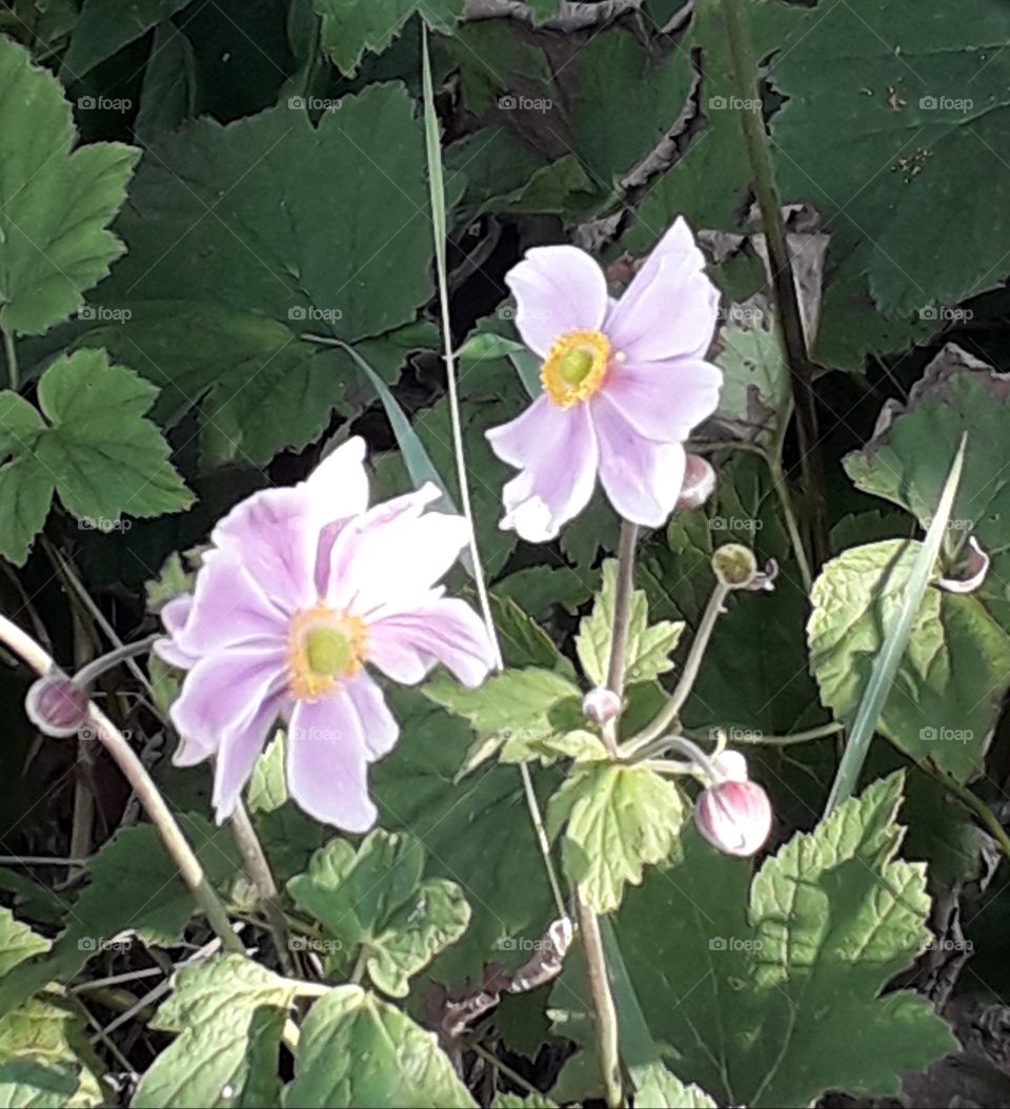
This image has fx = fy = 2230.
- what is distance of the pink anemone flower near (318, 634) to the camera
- Maybe 37.0 cm.
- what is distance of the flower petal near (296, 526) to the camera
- Maybe 35.9 cm.
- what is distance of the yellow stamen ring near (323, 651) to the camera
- Maybe 36.9 cm.
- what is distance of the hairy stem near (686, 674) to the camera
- Maybe 39.8 cm.
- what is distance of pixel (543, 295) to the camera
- Maybe 37.8 cm.
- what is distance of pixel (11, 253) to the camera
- Maybe 50.5 cm.
